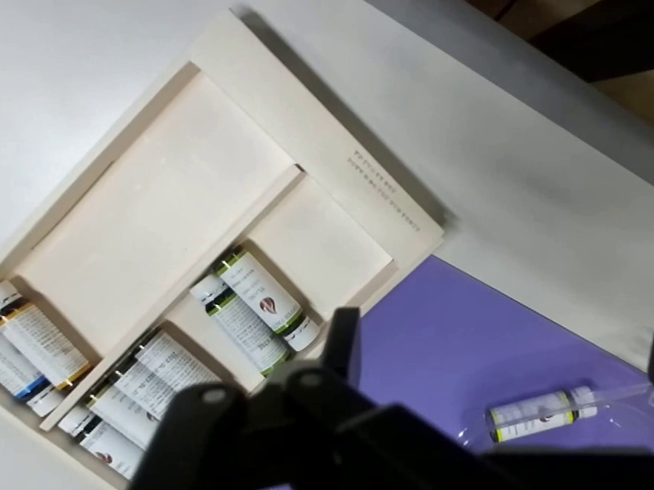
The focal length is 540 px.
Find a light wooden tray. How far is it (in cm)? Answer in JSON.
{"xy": [228, 165], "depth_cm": 34.5}
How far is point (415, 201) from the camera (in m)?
0.367
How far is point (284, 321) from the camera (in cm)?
35.3
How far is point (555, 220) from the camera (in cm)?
38.1
